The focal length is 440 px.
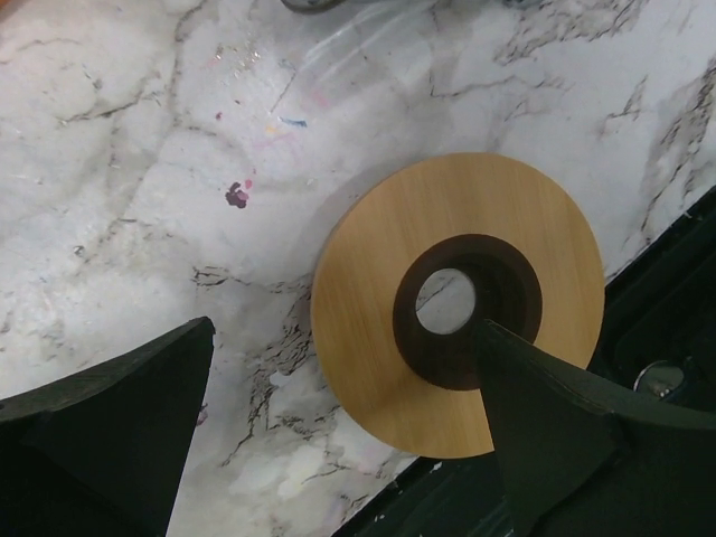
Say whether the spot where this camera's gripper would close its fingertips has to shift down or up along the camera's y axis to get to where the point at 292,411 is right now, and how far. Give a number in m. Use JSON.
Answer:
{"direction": "down", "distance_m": 0.040}

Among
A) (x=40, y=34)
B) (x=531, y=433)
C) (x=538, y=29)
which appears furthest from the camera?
(x=538, y=29)

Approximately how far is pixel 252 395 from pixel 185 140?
10.5 cm

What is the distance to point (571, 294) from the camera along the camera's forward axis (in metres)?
0.176

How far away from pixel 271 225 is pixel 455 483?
14.9cm

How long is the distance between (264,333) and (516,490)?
0.110 metres

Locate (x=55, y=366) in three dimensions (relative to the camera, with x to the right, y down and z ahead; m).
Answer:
(-0.117, 0.035, 0.165)

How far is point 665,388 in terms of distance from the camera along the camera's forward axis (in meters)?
0.218

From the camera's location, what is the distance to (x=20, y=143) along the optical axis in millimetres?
153

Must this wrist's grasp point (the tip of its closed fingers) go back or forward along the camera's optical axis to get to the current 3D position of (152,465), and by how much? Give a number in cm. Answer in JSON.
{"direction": "back", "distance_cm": 4.3}

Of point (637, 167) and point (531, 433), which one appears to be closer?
point (531, 433)

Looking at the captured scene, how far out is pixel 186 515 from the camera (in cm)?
18.4

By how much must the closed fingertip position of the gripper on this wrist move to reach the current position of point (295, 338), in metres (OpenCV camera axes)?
(-0.021, 0.008, 0.034)

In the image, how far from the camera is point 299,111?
0.558 ft

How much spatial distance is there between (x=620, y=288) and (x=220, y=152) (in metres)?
0.192

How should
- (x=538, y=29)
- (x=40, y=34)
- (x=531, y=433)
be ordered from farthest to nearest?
(x=538, y=29) > (x=40, y=34) > (x=531, y=433)

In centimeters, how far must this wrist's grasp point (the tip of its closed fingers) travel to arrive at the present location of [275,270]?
4.4

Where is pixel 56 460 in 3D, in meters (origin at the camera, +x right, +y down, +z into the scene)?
(-0.051, 0.031, 0.073)

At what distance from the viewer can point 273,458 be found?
18.9 cm

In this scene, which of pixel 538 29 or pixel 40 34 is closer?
pixel 40 34

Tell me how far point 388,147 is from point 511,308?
8.3 cm

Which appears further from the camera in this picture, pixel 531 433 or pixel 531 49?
pixel 531 49

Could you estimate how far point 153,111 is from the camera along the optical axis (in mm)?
160

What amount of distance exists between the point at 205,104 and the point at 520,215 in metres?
0.126

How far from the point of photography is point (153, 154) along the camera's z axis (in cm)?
16.2

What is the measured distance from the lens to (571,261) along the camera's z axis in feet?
0.569

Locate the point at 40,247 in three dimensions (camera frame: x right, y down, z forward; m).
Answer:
(-0.117, -0.010, 0.159)
